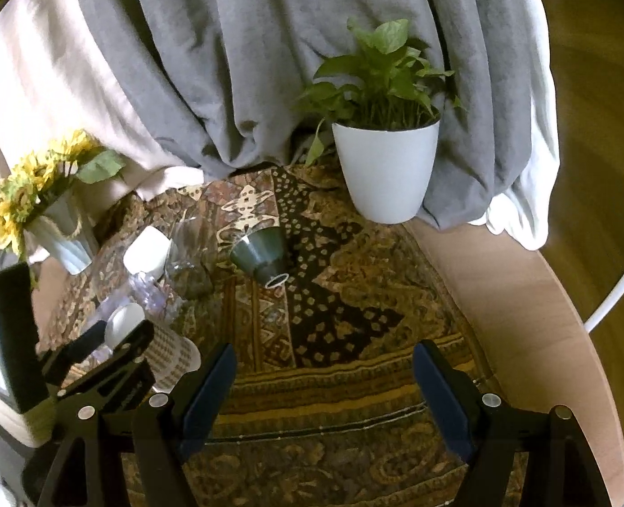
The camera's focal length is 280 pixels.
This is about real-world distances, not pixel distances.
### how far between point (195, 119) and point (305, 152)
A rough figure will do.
21 centimeters

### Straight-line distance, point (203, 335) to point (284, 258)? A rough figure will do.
13 centimeters

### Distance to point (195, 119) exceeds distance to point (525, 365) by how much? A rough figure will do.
20 centimeters

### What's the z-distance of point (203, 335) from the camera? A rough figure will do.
30 centimeters

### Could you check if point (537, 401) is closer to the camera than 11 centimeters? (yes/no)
No

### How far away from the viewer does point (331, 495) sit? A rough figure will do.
16 centimeters

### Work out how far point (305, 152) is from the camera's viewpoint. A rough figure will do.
48 centimeters

